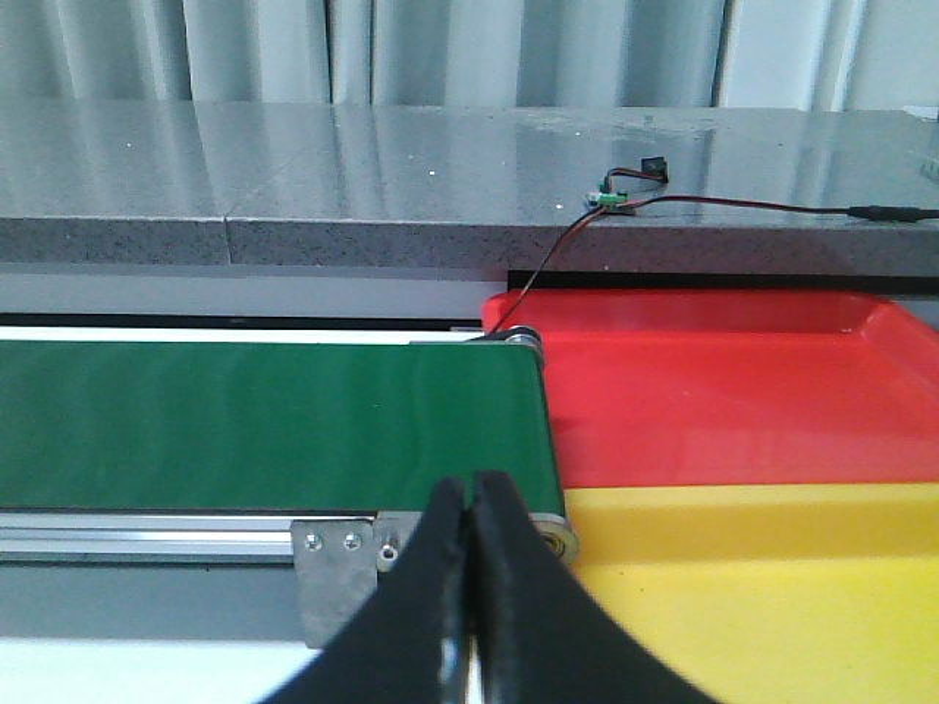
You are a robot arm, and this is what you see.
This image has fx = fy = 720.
Question: Find the depth of the red tray at (677, 387).
Answer: Relative to the camera, the red tray at (677, 387) sits at a depth of 516 millimetres.

Question: Compute the left/right, up/down and forward/back components of the move to the yellow tray at (778, 594), in the hand frame.
Answer: Reaching the yellow tray at (778, 594) means the fingers travel 142 millimetres right, 162 millimetres down and 179 millimetres forward.

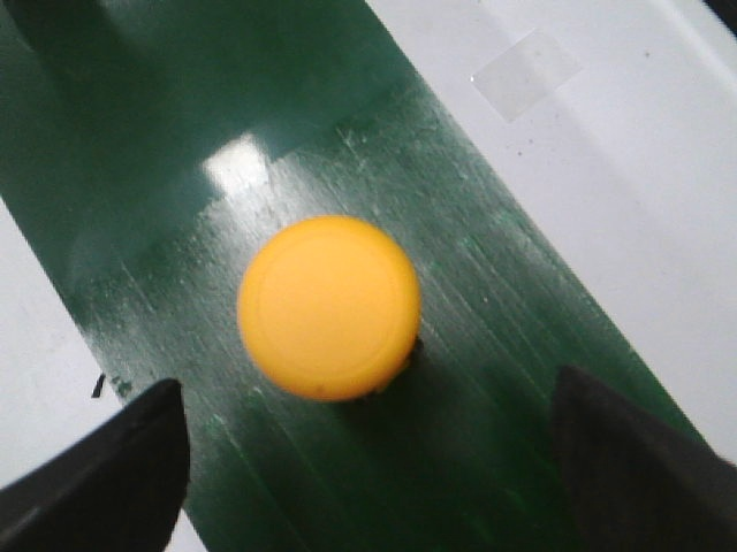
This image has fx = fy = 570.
Question: Find the depth of the yellow button.
Answer: Relative to the camera, the yellow button sits at a depth of 110 millimetres.

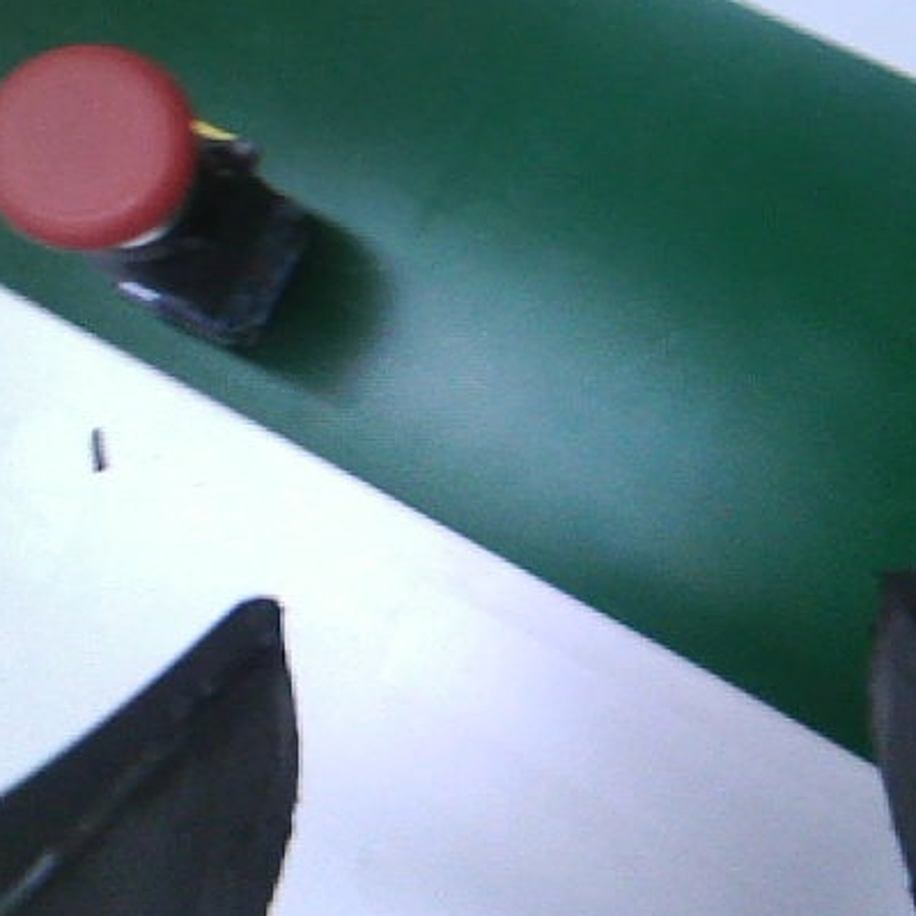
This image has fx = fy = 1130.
Question: Find the depth of the round red button.
Answer: Relative to the camera, the round red button sits at a depth of 182 millimetres.

